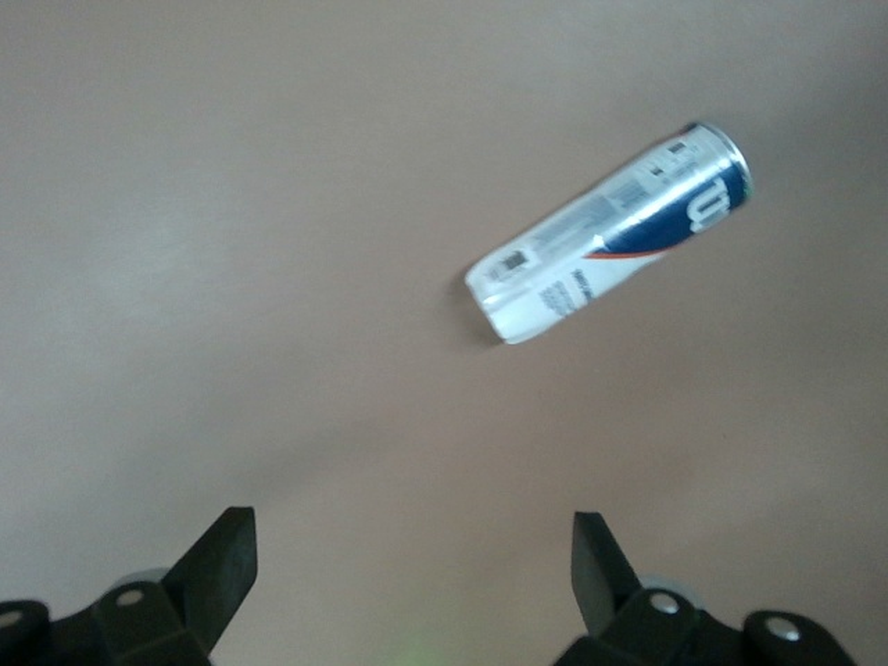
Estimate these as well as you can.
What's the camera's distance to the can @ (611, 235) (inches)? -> 15.4 in
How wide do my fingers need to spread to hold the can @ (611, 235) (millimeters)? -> 71 mm
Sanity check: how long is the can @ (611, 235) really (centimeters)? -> 21.5 cm
